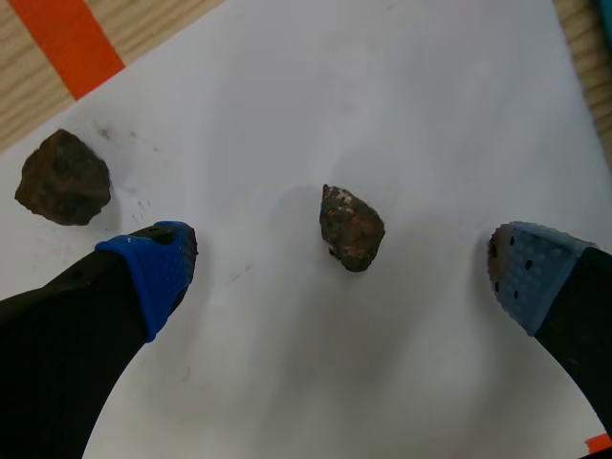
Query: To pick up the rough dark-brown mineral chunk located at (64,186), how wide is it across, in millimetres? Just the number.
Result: 25
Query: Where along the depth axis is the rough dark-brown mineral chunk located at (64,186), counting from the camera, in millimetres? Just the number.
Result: 107
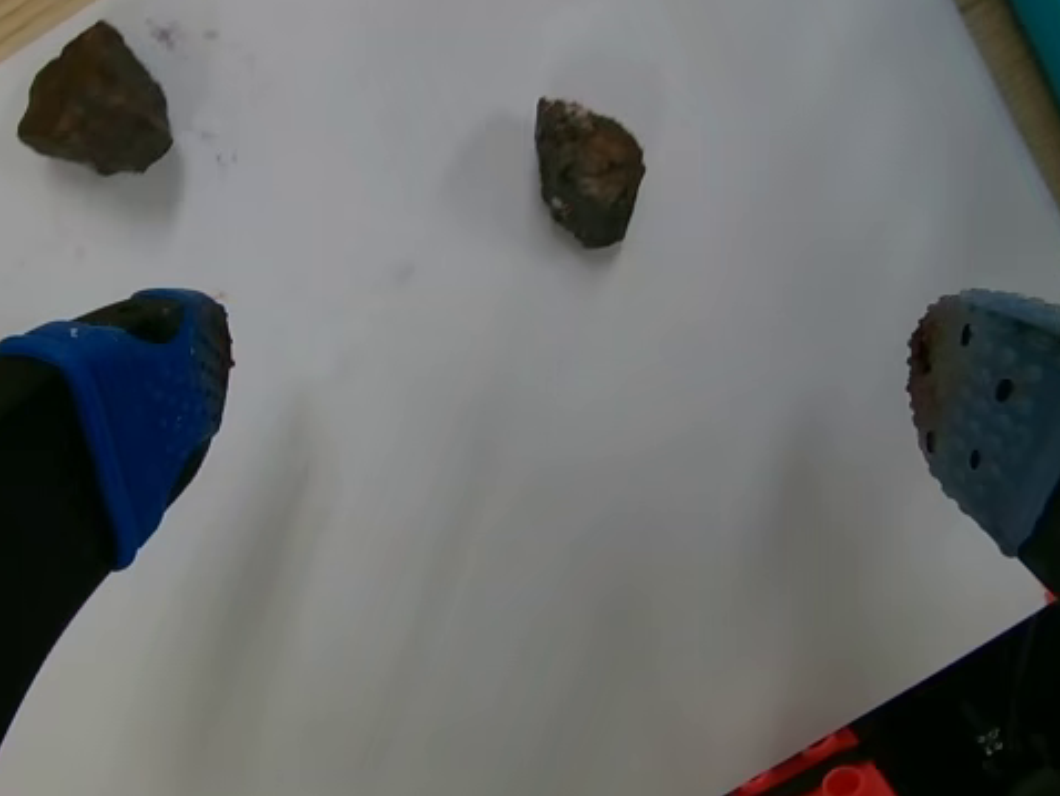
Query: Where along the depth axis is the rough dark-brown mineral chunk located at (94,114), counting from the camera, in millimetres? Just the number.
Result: 147
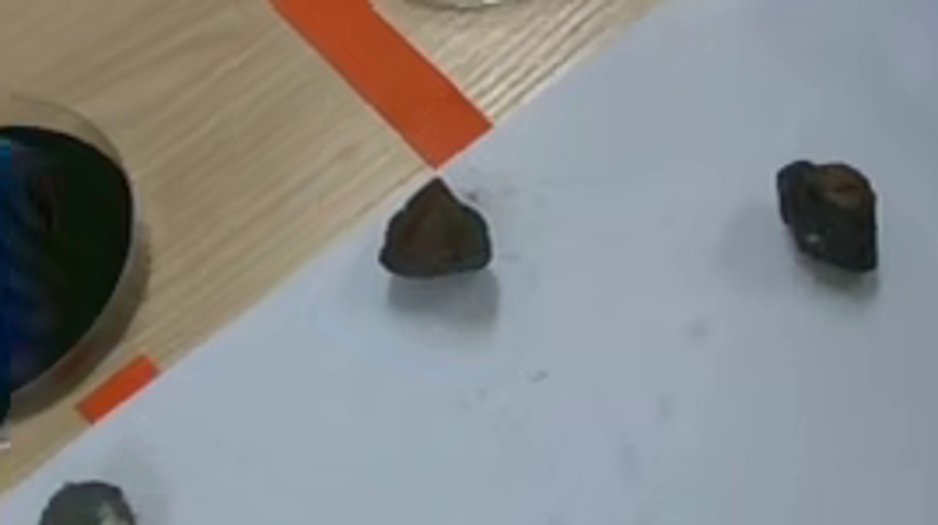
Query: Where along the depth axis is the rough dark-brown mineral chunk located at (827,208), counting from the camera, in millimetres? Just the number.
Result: 301
